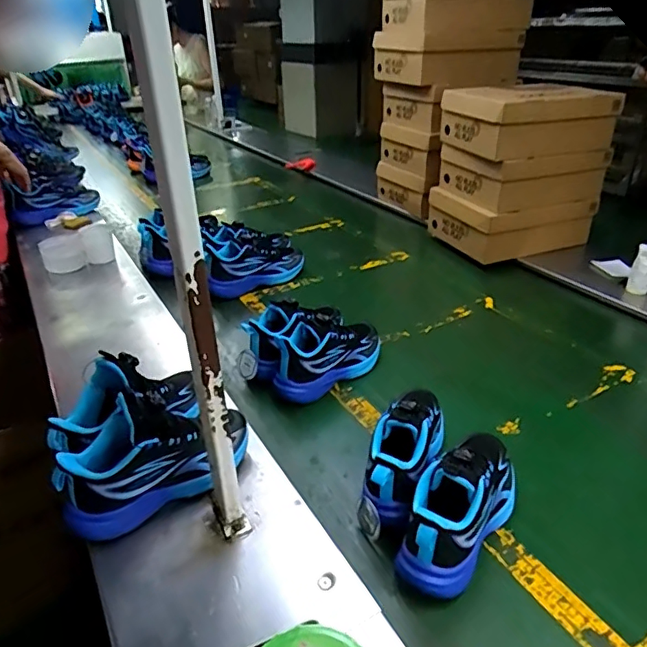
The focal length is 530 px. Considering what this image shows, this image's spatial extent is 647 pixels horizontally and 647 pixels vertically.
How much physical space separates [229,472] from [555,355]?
655 mm

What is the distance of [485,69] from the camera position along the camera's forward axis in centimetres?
134.9

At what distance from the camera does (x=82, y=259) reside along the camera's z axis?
1266mm

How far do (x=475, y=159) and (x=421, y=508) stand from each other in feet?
3.00

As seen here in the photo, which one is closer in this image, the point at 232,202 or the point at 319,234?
the point at 319,234

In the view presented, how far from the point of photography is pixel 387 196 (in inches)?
63.99

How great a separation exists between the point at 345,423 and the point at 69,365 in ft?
1.74

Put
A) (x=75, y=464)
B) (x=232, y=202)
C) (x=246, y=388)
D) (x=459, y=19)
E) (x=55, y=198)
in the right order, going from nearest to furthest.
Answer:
(x=75, y=464) < (x=246, y=388) < (x=459, y=19) < (x=55, y=198) < (x=232, y=202)

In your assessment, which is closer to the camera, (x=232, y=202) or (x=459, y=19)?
(x=459, y=19)

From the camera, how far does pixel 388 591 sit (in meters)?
0.56

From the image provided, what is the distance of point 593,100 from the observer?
1095 mm

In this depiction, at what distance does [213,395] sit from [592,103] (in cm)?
103.2

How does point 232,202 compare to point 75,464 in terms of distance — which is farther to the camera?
point 232,202

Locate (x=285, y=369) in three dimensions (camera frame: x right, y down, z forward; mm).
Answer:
(-59, 71, 815)

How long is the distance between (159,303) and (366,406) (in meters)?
0.56

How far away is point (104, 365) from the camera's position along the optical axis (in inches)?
26.55

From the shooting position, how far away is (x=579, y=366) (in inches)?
36.74

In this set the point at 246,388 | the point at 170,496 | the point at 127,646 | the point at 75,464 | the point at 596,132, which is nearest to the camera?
the point at 127,646

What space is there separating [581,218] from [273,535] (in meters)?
1.07

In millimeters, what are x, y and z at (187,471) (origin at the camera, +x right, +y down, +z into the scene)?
(-164, 179, 637)

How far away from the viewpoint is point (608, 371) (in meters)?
0.89

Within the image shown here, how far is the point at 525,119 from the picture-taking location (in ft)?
3.51

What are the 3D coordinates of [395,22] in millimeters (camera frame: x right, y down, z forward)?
(191, -794, 1389)
